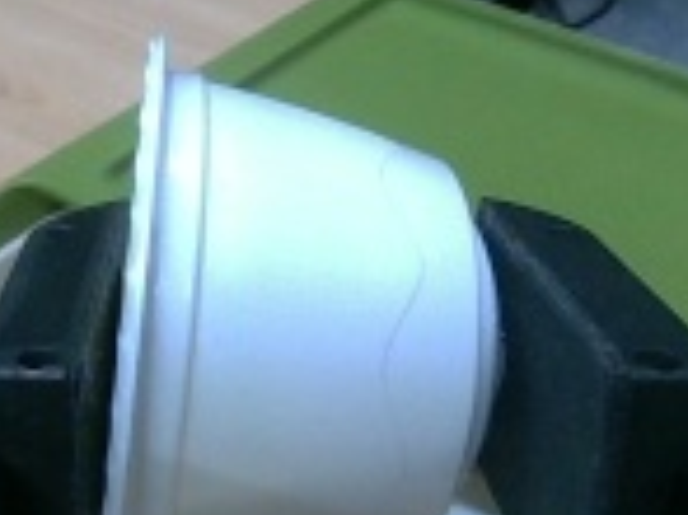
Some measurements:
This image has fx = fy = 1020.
Could you estimate how far the small cup located at x=297, y=353 is from the camera, in mm? Leave out the unit. 80
200 millimetres: is the point at x=72, y=320 farther than that from the camera? Write 1 for yes and 0 for no. 0
How far off is the point at x=503, y=301 from whoever took this picture, in mm? Leave out the unit. 95
Camera-to-point at x=292, y=250 range, in mm? Leave out the unit. 82
How far away does the point at x=484, y=320 sit from the point where this was shot, in mm? Leave out the unit. 88
How far back from the lens is the point at x=255, y=213, in mm? Leave out the unit. 82
